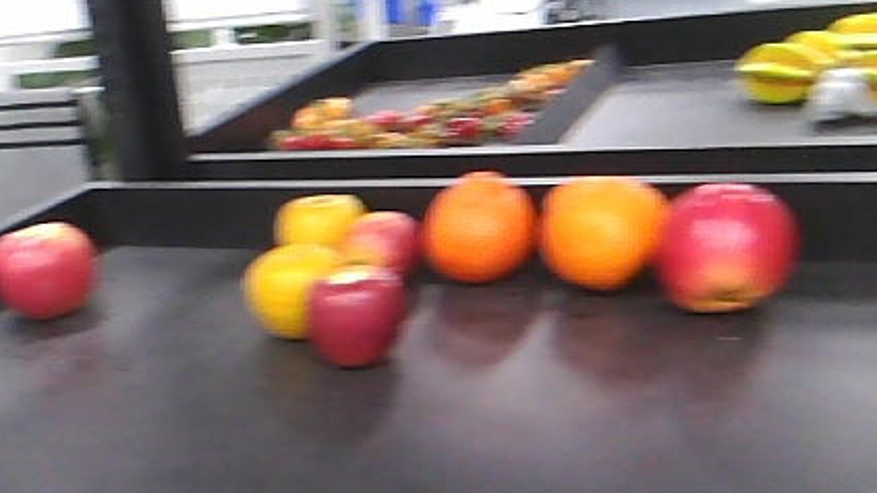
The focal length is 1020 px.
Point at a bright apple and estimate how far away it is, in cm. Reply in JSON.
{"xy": [726, 255], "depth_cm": 75.7}
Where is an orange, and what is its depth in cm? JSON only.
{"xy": [602, 224], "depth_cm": 83.2}
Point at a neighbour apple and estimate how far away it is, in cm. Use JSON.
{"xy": [359, 303], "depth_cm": 77.3}
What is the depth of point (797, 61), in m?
1.312
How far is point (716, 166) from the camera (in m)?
0.960
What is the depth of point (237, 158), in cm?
121.2
